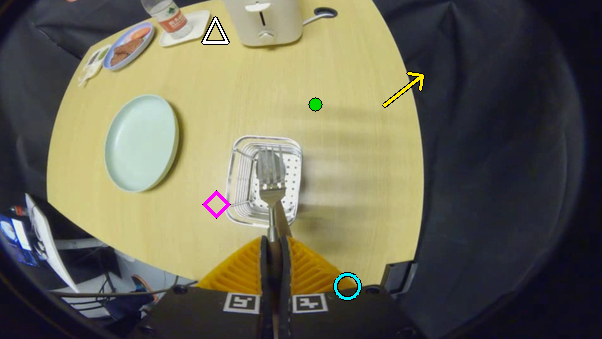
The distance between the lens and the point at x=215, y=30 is 34.7 cm.
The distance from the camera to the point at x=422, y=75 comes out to 53.0 cm.
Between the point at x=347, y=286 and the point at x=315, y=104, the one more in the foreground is the point at x=347, y=286.
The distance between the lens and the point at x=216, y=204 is 29.9 cm.
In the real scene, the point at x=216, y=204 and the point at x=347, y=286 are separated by 26.6 cm, point to point.
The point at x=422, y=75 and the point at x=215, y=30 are 64.7 cm apart.
